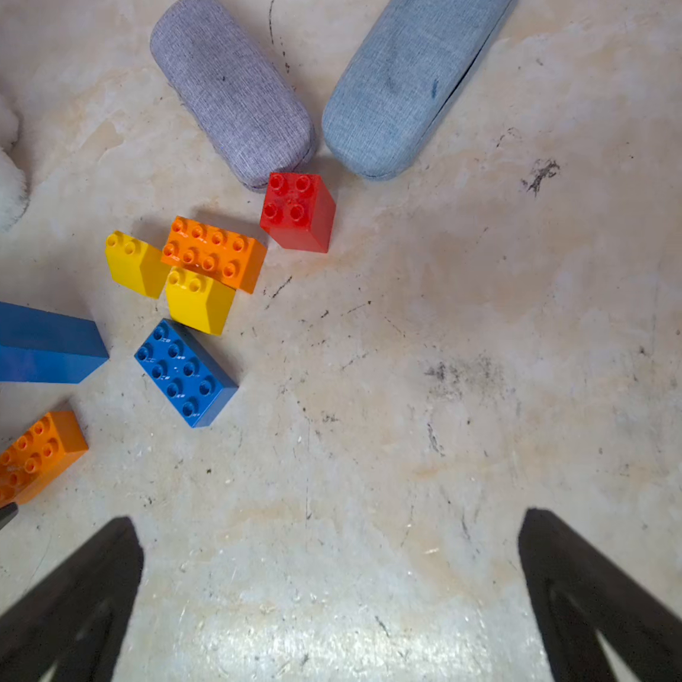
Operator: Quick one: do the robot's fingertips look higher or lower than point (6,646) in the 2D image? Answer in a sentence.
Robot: In the 2D image, the robot's fingertips appear higher than point (6,646).
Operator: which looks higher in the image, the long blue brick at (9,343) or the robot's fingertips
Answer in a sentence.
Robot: In the image, the long blue brick at (9,343) appears higher than the robot's fingertips.
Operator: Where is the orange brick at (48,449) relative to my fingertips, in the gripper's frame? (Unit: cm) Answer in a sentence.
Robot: In the tool frame, the offset from the fingertips to the orange brick at (48,449) is 19.0 cm left, 10.6 cm down and 14.1 cm forward.
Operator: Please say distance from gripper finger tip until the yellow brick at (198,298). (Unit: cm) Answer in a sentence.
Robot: That's about 18.5 cm.
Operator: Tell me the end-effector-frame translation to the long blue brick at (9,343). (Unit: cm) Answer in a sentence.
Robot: Move 18.1 cm left, 2.3 cm down and 13.2 cm forward.
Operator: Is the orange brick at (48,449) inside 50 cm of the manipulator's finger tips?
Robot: yes
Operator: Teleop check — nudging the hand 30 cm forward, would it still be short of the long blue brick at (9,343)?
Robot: no
